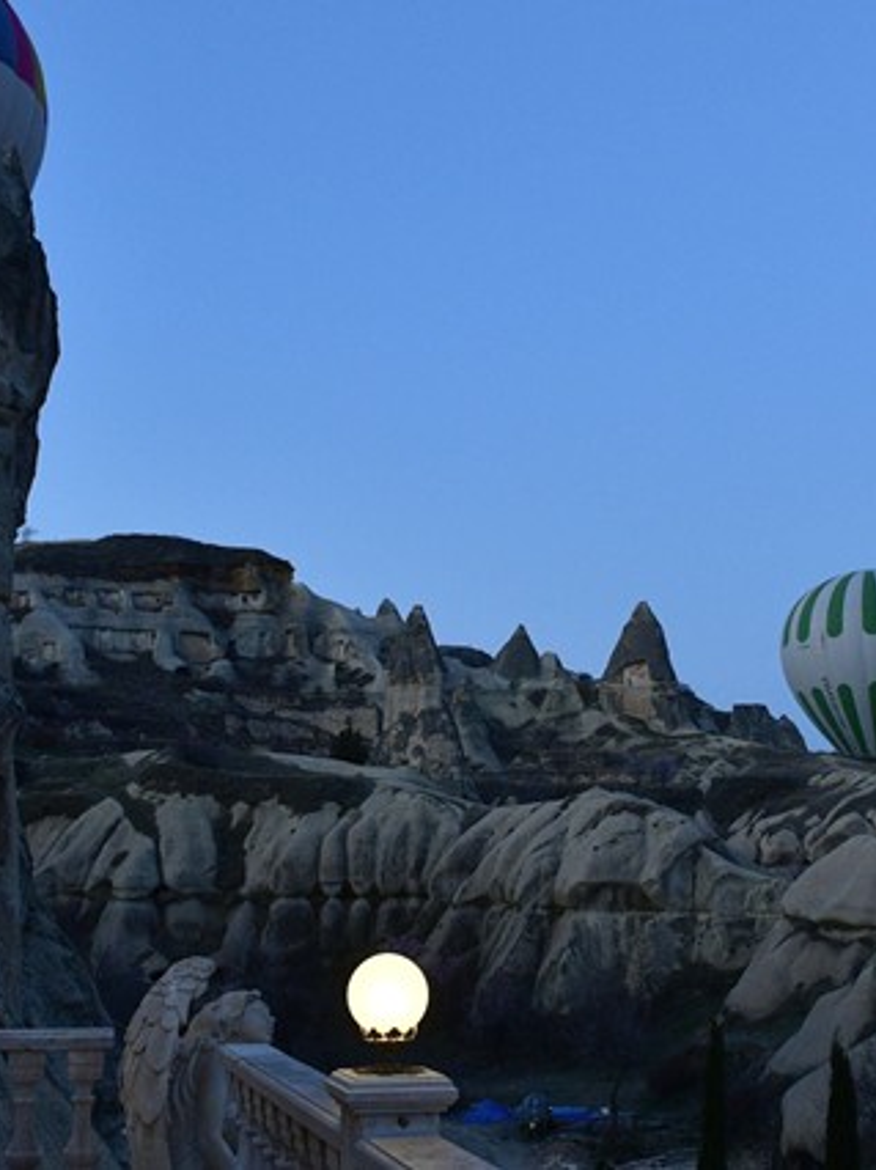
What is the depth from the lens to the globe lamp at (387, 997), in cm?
587.1
